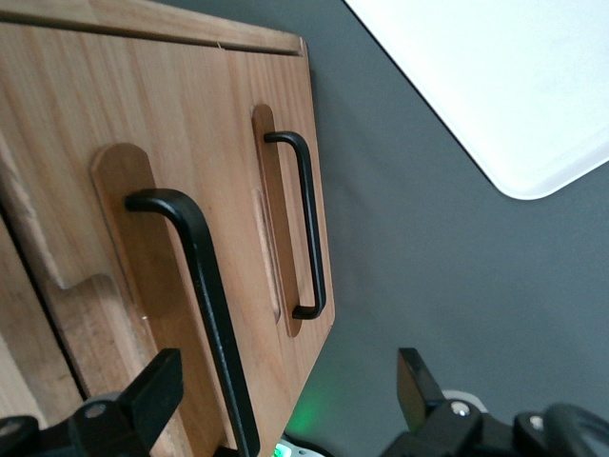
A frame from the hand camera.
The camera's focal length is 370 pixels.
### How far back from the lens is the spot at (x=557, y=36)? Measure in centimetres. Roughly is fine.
30 centimetres

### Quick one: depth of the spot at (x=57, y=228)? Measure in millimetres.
131 millimetres

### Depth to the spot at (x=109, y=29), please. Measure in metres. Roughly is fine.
0.15 metres

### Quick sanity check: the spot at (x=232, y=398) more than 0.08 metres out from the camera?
yes

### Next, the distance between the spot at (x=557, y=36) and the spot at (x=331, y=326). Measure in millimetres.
380 millimetres

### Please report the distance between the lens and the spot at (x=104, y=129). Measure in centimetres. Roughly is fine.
15 centimetres

